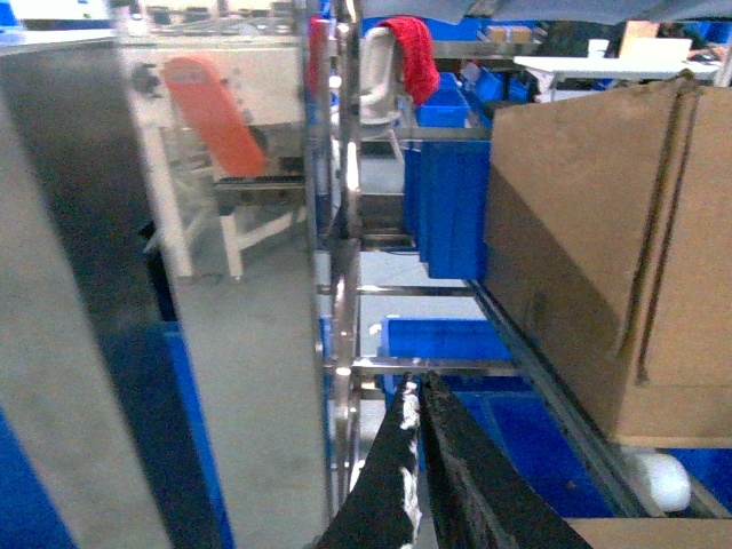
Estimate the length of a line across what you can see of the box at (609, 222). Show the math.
True size ≈ 20.0 cm
Opposite edges: (609, 92), (609, 436)
Apparent size = 436 - 92 = 344 px
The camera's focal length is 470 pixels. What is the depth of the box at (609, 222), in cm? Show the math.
Depth = focal length · true size / apparent size = 470 · 20.0 / 344 = 27.3 cm
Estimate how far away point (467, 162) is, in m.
0.523
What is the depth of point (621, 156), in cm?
24.5
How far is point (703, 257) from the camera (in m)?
0.231
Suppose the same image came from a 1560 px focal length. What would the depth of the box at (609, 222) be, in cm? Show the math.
Depth = focal length · true size / apparent size = 1560 · 20.0 / 344 = 90.7 cm
